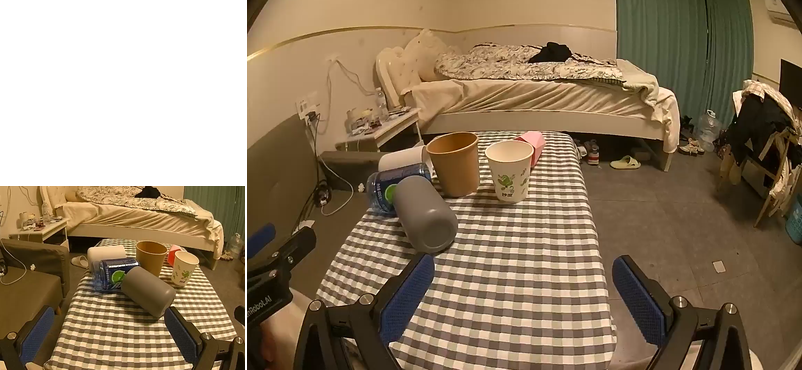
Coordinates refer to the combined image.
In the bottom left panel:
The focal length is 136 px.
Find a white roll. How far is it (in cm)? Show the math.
Location: (106, 253)
Edges: (87, 259), (123, 246)
Apparent span = √((123 − 87)² + (259 − 246)²) = 38 px
Real span ≈ 10.5 cm
Distance from the camera = focal length × real span / apparent span = 136 × 10.5 / 38 = 37.6 cm
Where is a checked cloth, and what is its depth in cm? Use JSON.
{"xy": [136, 338], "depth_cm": 21.7}
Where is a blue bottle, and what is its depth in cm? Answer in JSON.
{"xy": [111, 275], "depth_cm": 29.5}
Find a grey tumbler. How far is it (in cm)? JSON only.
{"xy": [148, 292], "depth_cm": 24.3}
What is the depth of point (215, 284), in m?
1.127
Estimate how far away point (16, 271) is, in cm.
71.7
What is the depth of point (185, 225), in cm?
119.8
